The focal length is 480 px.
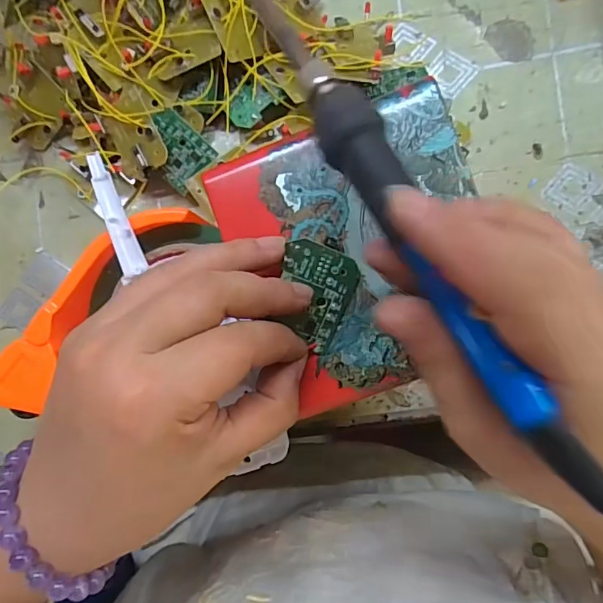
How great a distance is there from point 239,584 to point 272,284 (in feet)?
0.57

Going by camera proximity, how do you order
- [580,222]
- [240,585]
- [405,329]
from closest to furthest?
1. [405,329]
2. [240,585]
3. [580,222]

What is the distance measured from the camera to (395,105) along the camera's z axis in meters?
0.20

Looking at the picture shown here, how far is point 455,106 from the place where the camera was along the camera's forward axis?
29.3 centimetres

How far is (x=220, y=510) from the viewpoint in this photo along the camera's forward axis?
38.0 centimetres

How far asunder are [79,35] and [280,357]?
24.2 cm

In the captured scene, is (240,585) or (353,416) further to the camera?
(353,416)

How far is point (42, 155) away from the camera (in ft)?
1.06

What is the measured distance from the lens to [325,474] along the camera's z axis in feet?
1.27

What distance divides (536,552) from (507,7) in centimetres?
33.7

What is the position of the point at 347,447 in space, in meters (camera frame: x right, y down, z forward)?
(0.038, 0.120, 0.387)

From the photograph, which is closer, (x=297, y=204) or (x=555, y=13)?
(x=297, y=204)

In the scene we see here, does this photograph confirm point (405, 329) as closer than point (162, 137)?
Yes

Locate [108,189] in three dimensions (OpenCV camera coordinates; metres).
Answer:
(-0.093, -0.053, 0.236)

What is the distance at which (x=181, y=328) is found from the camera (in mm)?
153

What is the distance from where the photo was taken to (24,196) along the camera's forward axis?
0.32 metres

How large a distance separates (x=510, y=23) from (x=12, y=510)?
13.73 inches

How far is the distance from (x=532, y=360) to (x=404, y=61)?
0.23 metres

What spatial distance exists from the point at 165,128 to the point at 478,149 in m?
0.18

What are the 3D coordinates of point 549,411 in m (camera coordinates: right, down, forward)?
(0.066, 0.029, 0.126)

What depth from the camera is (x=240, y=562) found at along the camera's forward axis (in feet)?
0.86

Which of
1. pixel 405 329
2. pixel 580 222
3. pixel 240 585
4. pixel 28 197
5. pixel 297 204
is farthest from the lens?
pixel 28 197

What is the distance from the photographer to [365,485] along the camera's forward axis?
35.7 cm
